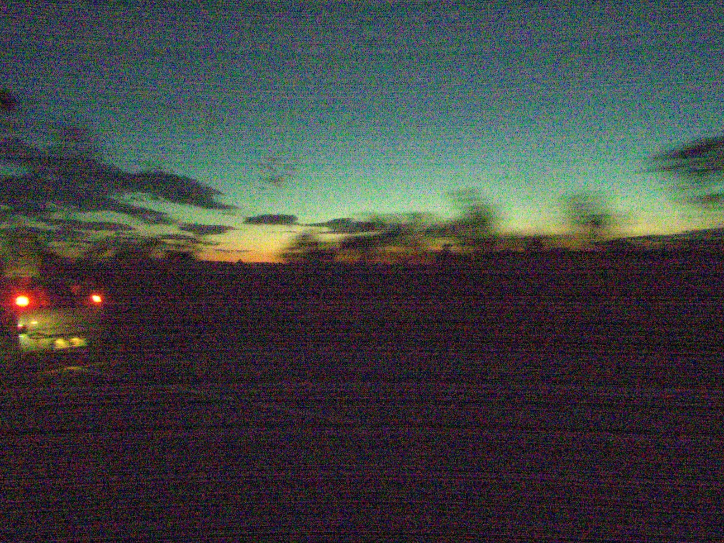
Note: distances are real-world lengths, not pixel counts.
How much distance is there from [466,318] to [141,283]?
22.8 m

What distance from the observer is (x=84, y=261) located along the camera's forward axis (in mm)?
31493

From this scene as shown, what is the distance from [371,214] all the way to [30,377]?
1475cm

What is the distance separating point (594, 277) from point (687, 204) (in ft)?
10.8

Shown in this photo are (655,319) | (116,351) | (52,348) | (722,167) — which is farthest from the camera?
(722,167)

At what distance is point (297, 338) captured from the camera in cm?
1212

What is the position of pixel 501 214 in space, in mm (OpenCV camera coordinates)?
(5460, -2163, 17815)

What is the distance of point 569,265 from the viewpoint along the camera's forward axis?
15.6 metres

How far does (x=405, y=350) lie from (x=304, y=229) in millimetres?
12539

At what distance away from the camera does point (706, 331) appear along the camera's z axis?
1003 centimetres

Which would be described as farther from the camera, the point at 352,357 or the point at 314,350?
the point at 314,350

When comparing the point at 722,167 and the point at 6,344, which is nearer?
the point at 6,344

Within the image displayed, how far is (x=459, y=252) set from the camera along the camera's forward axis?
1736 centimetres

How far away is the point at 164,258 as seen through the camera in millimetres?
27231

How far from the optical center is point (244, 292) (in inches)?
923

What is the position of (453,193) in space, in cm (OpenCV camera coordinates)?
(365, -300, 1811)

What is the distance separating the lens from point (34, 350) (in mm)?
6958

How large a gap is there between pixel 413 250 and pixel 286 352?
383 inches

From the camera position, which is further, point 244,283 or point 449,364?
point 244,283

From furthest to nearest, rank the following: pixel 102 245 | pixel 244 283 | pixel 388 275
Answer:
pixel 102 245
pixel 244 283
pixel 388 275

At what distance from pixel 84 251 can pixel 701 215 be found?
117 ft

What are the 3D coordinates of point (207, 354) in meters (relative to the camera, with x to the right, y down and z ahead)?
(-3.29, 1.68, 9.23)

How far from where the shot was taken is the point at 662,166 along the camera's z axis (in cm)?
1472
